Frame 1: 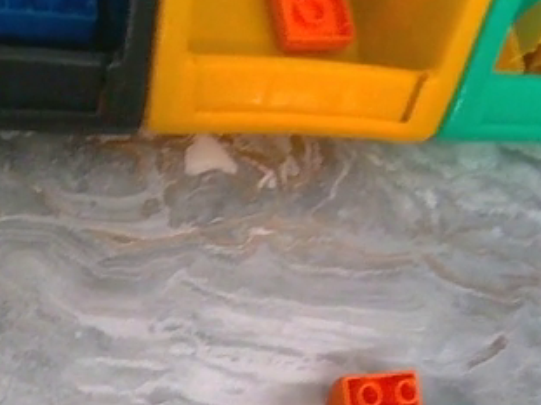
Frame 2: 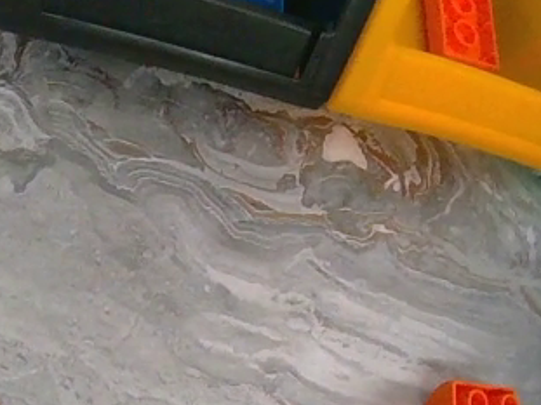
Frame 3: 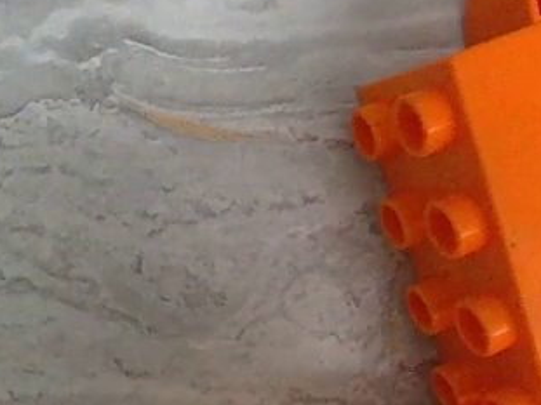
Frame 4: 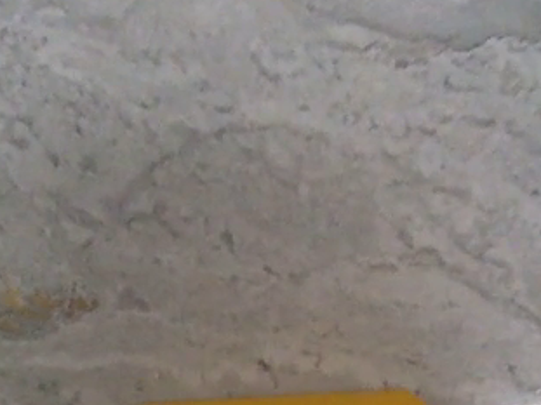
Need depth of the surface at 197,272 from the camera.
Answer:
It's about 0.089 metres away.
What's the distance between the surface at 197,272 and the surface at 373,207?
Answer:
Around 0.025 metres, point to point.
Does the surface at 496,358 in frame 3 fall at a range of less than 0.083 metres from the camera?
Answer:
Nope.
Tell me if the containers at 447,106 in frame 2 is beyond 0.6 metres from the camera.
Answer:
Nope.
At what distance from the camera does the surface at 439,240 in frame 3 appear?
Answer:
Looks like 0.106 metres.
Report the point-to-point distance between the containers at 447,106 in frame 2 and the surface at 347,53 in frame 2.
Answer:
Around 0.052 metres.
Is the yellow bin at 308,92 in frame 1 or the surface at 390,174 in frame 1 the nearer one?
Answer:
The yellow bin at 308,92 in frame 1, I think.
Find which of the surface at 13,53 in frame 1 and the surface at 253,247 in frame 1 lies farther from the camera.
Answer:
The surface at 253,247 in frame 1 sits farther back.
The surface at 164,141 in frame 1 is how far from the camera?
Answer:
It's about 0.276 metres away.
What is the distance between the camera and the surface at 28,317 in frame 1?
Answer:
Roughly 0.234 metres from the viewpoint.
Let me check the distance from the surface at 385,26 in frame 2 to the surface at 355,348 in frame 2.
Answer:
Roughly 0.118 metres in a straight line.
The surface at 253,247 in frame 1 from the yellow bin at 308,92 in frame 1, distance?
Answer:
That's roughly 0.064 metres.
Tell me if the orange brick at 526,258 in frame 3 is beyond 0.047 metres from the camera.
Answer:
Yep.
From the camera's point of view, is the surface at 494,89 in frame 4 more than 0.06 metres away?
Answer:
Yep.
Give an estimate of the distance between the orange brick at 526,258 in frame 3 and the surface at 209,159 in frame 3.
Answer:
Around 0.052 metres.
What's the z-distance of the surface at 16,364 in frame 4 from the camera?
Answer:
Roughly 0.085 metres from the viewpoint.
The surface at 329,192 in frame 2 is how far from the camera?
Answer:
I'd estimate 0.282 metres.
